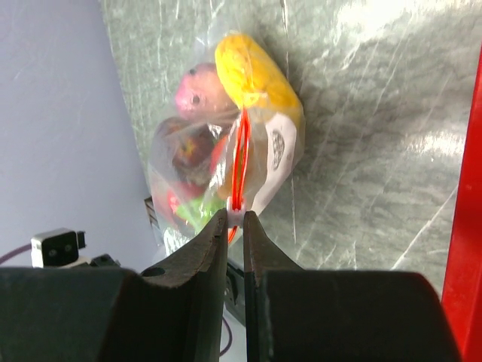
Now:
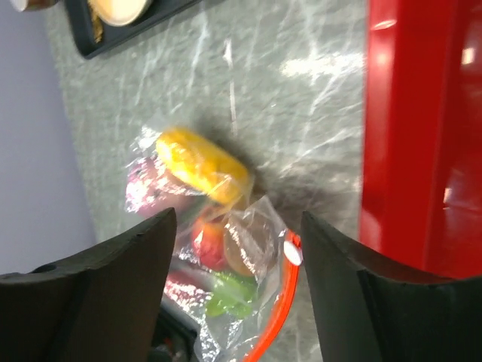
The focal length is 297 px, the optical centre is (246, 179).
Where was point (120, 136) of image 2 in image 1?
[162, 62]
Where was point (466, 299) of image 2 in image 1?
on the gripper
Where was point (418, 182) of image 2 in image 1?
out of view
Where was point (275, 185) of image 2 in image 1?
[336, 82]
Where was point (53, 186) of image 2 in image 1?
[103, 128]
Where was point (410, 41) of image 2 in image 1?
out of view
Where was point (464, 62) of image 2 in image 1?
out of view
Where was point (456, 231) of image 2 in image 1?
out of view
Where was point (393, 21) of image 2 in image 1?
out of view
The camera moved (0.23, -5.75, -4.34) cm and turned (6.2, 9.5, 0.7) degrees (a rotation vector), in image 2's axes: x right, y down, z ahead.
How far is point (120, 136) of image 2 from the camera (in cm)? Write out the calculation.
In image 1: (162, 62)
Lens distortion: small
With the camera's turn undone = (162, 62) rotated by (-6.2, -9.5, -0.7) degrees = (109, 93)
Parallax in y = 93 - 136 = -43 px
Pixels from centre = 93 - 179 = -86 px
Depth = (focal length × move down - pixels from centre × move ahead) / parallax = (297 × (-5.75) - (-86) × (-4.34)) / (-43) = (-1707.75 - 373.24) / (-43) = -2080.99 / (-43) = 48.4 cm
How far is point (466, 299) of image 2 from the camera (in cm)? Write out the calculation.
In image 1: it moves with the camera, so can't triangulate
Depth by eye ≈ 4.1 cm
